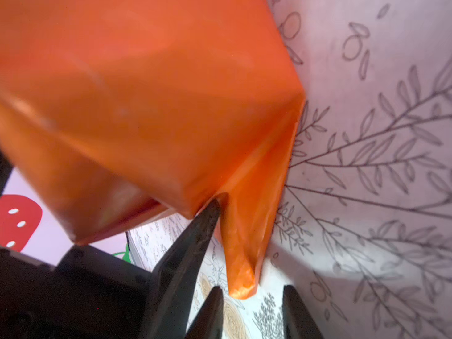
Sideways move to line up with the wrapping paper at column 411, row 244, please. Right by 1.7 in
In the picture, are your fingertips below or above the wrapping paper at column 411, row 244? Below
